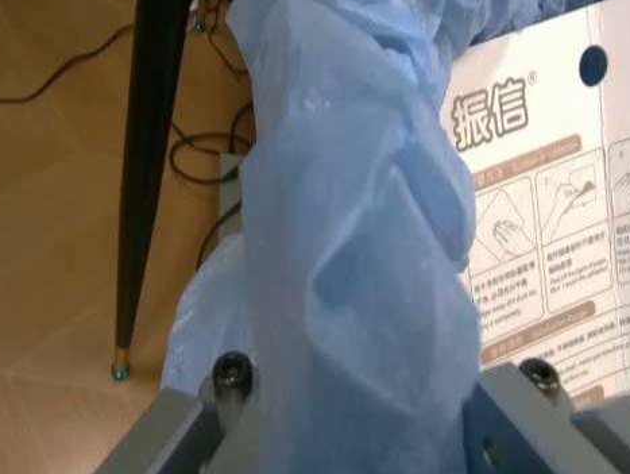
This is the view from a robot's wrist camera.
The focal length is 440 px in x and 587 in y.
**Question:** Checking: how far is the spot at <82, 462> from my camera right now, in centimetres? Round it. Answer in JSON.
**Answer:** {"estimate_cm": 77}

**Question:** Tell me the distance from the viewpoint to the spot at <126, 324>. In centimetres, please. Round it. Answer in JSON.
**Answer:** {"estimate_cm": 72}

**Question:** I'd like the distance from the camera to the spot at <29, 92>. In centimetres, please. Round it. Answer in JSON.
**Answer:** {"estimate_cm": 102}

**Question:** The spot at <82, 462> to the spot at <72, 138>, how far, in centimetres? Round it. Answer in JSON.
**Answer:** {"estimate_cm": 54}

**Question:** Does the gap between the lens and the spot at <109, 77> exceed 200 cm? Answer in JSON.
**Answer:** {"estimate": false}

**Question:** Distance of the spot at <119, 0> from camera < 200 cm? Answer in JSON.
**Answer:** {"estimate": true}

